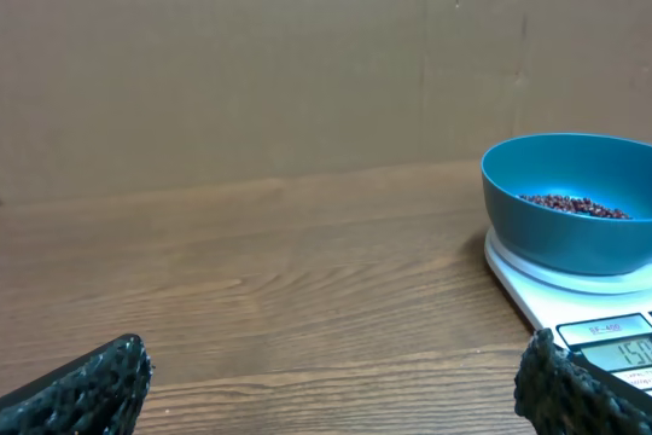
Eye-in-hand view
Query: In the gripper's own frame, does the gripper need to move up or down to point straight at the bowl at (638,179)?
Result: In the gripper's own frame, pointing straight at the bowl at (638,179) requires the gripper to move down.
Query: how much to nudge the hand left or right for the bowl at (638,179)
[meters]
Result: Taken left-right from the claw, the bowl at (638,179) is located 0.274 meters to the right.
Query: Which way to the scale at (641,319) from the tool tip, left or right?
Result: The scale at (641,319) lies to the gripper's right.
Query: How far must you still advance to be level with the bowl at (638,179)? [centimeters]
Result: In the pointing direction, the distance still to close between the jaws and the bowl at (638,179) is 26.8 centimeters.
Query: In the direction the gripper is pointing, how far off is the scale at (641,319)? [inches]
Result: The fingertips would come level with the scale at (641,319) after a forward move of 6.0 inches.
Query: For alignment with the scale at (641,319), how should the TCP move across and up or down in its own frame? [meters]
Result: To center the scale at (641,319) on the tool axis, the gripper moves 0.222 meters to the right and 0.120 meters down.
